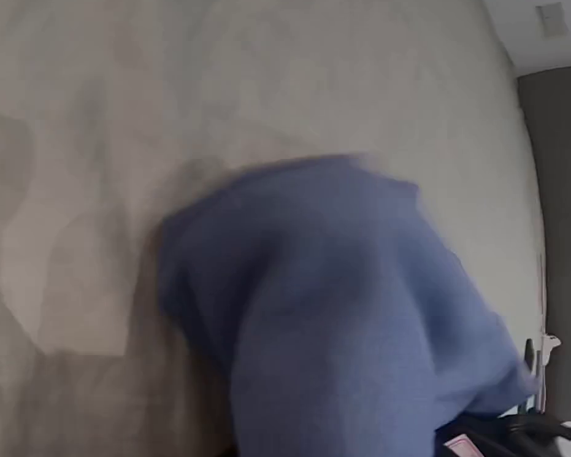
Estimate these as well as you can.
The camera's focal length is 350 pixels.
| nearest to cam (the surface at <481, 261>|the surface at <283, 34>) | The surface at <283, 34>. |
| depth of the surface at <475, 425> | 0.154 m. |
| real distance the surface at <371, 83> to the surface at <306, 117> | 0.073 m. |
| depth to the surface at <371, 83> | 0.189 m. |
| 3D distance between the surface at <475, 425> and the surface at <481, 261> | 0.207 m. |
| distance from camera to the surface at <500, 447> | 0.139 m. |
